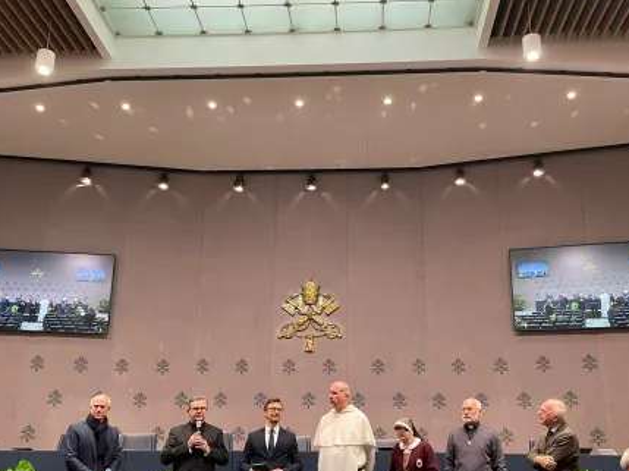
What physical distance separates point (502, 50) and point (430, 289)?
368 centimetres

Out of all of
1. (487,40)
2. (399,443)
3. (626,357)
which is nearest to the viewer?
(399,443)

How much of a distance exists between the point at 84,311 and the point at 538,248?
6.67 metres

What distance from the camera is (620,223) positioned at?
902 centimetres

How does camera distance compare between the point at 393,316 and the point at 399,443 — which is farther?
the point at 393,316

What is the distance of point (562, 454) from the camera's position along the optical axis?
4310 mm

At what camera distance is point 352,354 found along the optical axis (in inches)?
364

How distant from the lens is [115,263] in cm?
962

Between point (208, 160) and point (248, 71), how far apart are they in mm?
2696

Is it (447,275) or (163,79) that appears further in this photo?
(447,275)

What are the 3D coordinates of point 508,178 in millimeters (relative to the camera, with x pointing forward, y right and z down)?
(9687, 2923, -858)

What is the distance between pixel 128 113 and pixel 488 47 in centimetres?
464

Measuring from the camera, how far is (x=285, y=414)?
8.94 m

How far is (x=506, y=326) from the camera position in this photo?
9033 millimetres

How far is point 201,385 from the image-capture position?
9.13m

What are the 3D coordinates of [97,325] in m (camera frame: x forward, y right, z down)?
(9.26, -3.16, 1.31)

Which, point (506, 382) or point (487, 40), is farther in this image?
point (506, 382)

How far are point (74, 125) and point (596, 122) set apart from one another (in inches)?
279

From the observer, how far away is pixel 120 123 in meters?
8.83

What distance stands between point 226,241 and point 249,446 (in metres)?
5.02

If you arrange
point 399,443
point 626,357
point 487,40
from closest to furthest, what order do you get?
1. point 399,443
2. point 487,40
3. point 626,357

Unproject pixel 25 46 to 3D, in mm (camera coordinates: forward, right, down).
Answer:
(7307, -3243, -2117)

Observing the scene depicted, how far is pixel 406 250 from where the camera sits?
9709 millimetres
